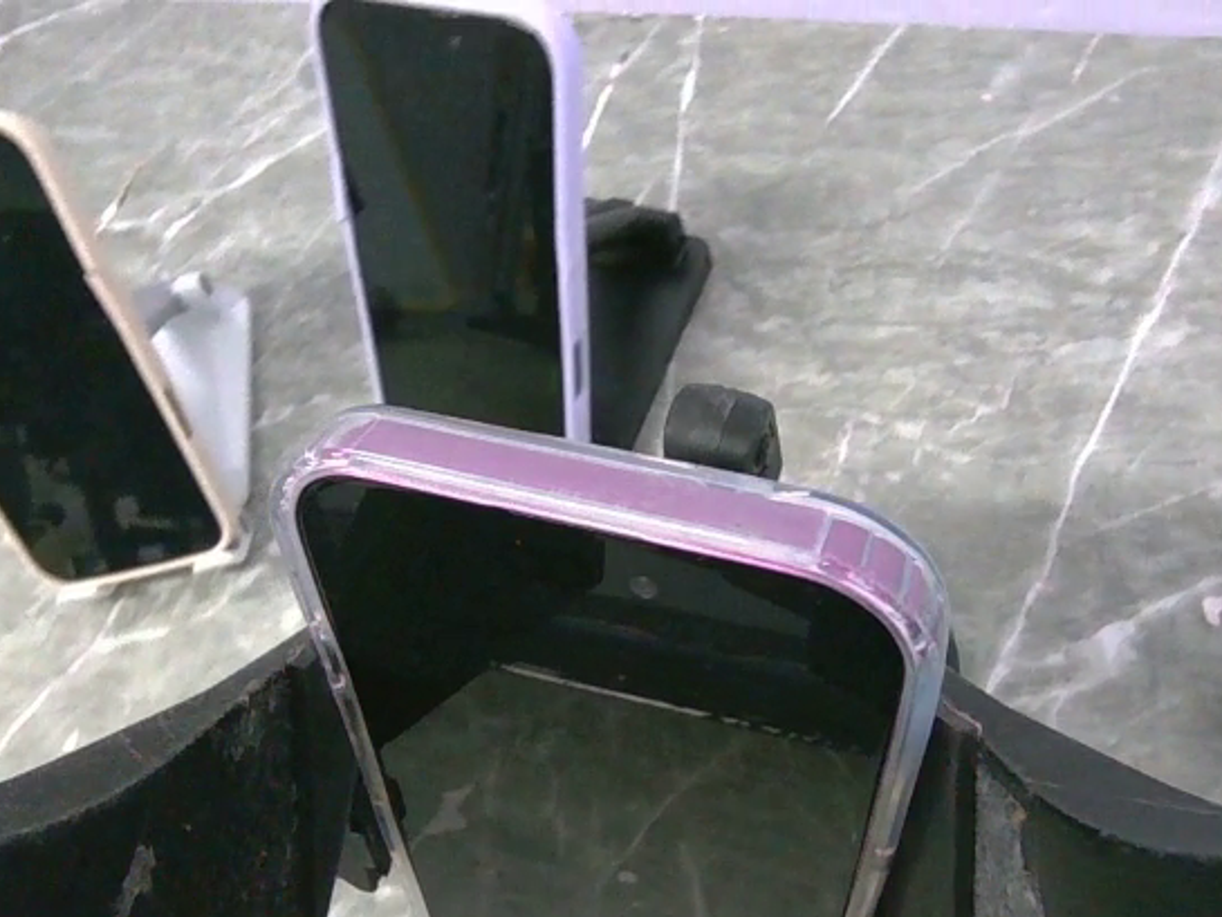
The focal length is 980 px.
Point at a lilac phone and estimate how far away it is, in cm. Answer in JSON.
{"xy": [631, 633], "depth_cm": 10.5}
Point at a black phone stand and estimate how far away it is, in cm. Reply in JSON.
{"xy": [651, 263], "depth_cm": 37.6}
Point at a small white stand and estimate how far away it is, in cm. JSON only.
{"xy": [196, 315], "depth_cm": 39.9}
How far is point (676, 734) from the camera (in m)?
0.114
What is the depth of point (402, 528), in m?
0.105
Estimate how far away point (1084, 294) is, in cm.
35.0
